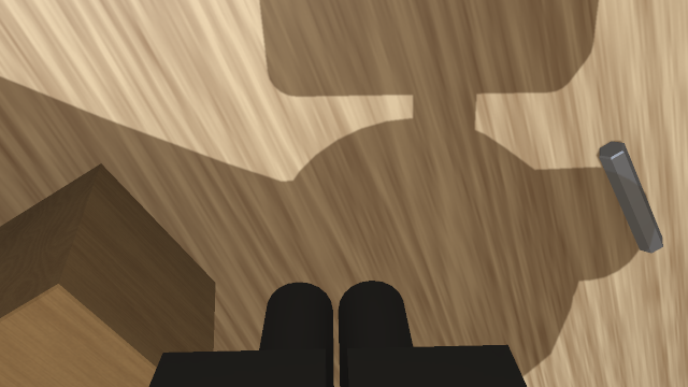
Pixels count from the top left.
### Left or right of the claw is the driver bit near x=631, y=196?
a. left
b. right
b

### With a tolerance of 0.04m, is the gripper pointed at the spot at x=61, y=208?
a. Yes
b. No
b

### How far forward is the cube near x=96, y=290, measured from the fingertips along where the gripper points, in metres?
0.028m.

